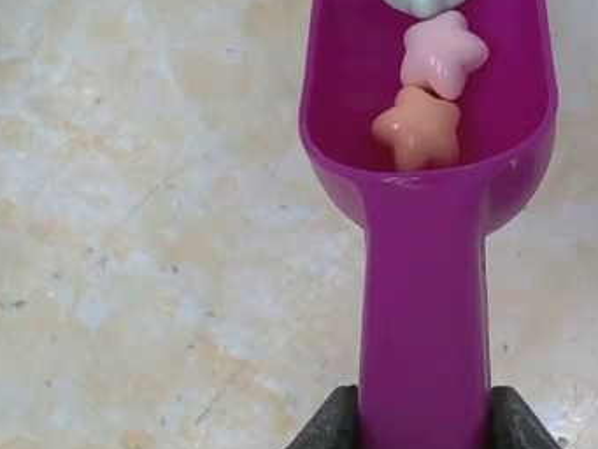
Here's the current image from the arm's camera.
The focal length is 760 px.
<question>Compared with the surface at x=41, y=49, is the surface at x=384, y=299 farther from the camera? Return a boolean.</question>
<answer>false</answer>
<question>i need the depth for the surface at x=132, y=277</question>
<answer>0.314 meters</answer>
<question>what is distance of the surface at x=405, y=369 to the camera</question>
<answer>0.124 meters</answer>
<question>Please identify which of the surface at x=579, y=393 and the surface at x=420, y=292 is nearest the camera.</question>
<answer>the surface at x=420, y=292</answer>
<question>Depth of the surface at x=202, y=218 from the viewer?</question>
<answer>0.309 meters</answer>
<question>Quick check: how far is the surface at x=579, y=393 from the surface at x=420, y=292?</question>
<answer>0.177 meters</answer>
